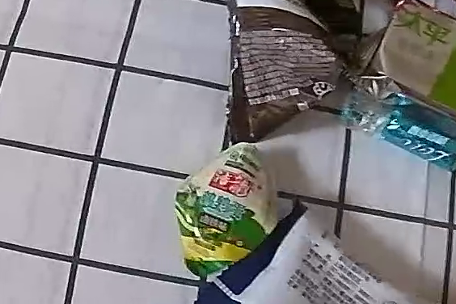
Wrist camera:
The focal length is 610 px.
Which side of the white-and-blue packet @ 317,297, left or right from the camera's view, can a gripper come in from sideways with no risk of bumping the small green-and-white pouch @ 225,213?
right
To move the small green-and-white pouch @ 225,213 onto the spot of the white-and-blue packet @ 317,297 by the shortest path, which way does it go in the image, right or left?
right
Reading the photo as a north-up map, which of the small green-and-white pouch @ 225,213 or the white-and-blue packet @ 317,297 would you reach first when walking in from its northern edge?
the small green-and-white pouch
